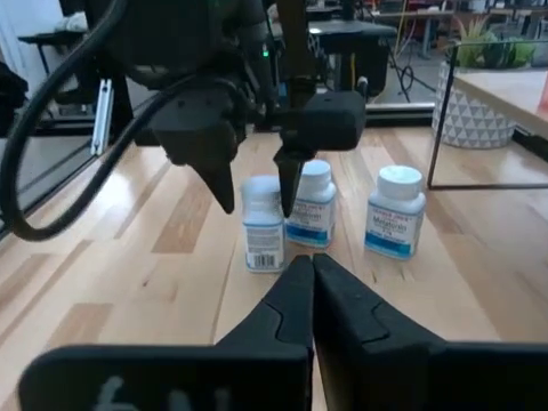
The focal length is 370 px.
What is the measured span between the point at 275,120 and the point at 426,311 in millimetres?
198

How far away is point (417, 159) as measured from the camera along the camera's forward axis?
0.58 metres

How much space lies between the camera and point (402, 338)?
0.06m

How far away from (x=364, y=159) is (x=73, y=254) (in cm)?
42.7

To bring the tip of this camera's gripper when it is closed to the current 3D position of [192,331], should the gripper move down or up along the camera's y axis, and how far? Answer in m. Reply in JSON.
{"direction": "down", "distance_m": 0.081}

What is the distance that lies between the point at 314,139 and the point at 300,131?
0.01 metres

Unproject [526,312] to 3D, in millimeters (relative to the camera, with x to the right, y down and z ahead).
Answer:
(208, 88, 300)

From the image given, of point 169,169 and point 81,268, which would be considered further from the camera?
point 169,169

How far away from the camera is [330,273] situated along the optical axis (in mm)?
90

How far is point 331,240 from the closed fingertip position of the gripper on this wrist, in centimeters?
28.8

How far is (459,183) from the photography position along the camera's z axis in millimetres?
506

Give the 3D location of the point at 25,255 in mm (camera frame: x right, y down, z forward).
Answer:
(-264, 53, 394)

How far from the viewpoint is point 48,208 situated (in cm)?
48.5

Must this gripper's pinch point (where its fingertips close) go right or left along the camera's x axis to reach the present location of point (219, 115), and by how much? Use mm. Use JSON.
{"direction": "left", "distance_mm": 43}

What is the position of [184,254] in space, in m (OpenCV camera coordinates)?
(-0.093, 0.051, 0.388)

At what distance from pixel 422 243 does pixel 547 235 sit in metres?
0.14

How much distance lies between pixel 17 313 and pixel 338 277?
0.34 meters

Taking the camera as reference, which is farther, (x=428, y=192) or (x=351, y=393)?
(x=428, y=192)

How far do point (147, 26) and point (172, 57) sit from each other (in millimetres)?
17

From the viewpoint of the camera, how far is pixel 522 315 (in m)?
0.30

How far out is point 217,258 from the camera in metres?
0.38

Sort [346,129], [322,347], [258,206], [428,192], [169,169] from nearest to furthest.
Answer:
[322,347] < [346,129] < [258,206] < [428,192] < [169,169]

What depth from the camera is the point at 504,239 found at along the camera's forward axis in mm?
390

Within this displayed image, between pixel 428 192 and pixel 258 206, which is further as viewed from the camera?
pixel 428 192

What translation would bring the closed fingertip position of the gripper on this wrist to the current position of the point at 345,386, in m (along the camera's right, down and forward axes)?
(0.001, 0.013, -0.041)

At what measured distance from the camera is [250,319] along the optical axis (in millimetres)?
67

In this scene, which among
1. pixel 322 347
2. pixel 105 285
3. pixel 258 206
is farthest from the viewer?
pixel 105 285
